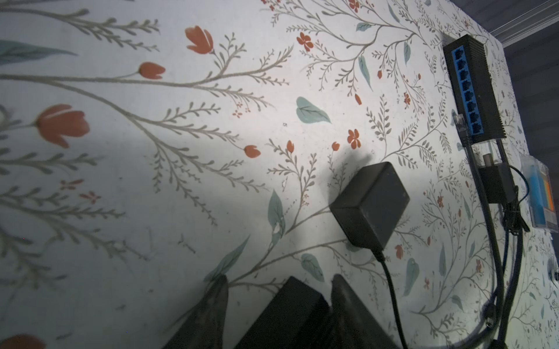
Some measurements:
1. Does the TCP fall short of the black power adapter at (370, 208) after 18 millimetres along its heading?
yes
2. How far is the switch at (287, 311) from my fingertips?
15 millimetres
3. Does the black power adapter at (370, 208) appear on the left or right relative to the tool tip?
right
